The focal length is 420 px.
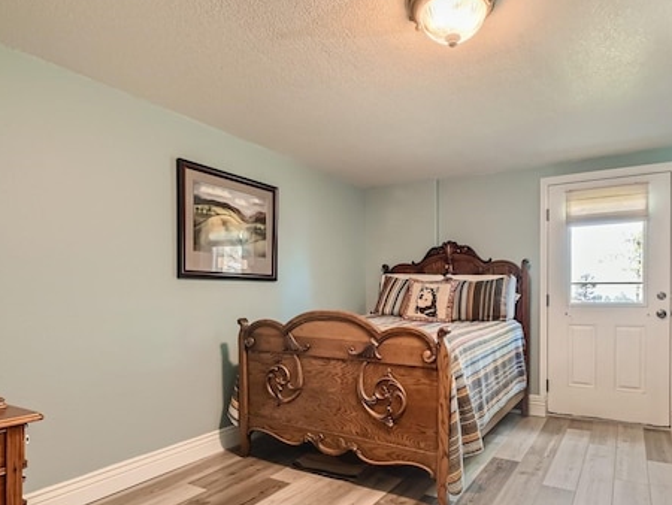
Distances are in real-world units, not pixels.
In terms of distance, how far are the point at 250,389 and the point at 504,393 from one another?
1.74m

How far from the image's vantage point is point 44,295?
2.16 metres

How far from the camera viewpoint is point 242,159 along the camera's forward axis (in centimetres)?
320

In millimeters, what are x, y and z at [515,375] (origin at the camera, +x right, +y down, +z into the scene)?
(1444, 987, 3115)

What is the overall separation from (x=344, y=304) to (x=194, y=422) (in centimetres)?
185

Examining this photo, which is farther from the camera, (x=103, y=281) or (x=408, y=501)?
(x=103, y=281)

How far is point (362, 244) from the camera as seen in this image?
4.49 m

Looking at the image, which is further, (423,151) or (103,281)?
(423,151)

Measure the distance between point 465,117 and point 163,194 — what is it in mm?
1884

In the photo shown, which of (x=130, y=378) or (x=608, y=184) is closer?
(x=130, y=378)

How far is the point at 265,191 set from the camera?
3330mm

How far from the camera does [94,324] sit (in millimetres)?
2310

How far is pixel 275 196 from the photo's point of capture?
3.41 meters

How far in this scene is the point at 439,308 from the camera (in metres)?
3.49

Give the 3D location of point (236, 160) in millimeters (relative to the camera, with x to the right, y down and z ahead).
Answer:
(-673, -630, 3161)

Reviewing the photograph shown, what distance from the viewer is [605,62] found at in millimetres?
1906

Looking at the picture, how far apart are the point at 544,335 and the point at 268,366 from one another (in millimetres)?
2356

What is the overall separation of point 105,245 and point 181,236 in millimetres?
425

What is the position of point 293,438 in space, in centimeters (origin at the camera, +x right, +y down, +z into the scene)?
(-24, 112, 247)

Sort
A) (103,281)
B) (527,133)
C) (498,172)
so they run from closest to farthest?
(103,281) → (527,133) → (498,172)

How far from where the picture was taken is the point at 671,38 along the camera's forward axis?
1.69m

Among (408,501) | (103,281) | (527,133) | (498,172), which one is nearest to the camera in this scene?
(408,501)

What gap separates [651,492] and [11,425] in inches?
109
